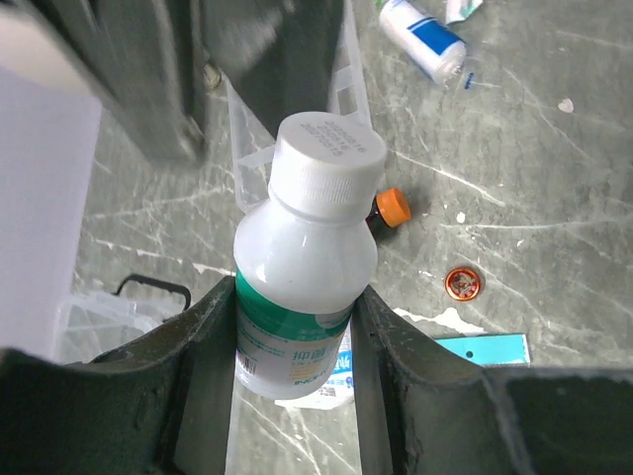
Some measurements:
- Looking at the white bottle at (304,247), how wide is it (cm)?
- Just about 4.2 cm.
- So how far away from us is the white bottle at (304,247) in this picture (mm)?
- Its depth is about 103 mm.
